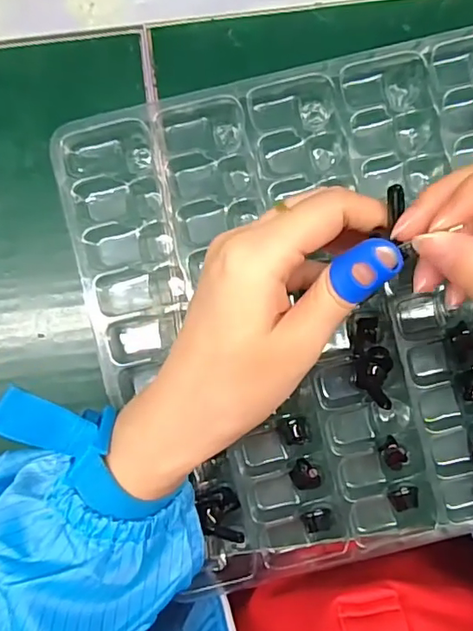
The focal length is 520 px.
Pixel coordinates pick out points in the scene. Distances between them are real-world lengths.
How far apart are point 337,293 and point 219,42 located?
0.186m

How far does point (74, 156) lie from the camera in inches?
11.19

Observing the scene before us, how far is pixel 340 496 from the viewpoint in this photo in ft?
0.862

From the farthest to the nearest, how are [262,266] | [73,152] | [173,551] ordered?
1. [73,152]
2. [173,551]
3. [262,266]

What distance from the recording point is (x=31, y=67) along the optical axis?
0.313 metres

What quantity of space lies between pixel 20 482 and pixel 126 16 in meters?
0.253

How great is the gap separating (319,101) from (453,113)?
0.073m

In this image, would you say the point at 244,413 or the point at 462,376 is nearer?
the point at 244,413

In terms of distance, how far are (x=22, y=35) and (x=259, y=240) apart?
220 mm

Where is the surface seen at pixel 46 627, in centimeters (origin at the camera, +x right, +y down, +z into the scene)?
(-7.1, 12.1, 20.8)

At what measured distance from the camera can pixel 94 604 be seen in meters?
0.222

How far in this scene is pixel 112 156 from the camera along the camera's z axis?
29.2 centimetres

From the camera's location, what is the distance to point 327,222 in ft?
0.639

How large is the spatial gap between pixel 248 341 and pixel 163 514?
3.80 inches

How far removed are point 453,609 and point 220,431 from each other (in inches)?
5.61

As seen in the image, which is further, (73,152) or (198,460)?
(73,152)

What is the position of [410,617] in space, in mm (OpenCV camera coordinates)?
(81, 139, 226)

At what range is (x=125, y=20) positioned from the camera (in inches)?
12.30

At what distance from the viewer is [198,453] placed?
205 mm

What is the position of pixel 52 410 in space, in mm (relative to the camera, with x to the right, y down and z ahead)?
(-74, 40, 228)

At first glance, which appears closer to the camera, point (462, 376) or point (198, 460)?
point (198, 460)

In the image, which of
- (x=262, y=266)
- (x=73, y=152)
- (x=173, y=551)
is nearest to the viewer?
(x=262, y=266)

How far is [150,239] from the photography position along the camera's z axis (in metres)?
0.299
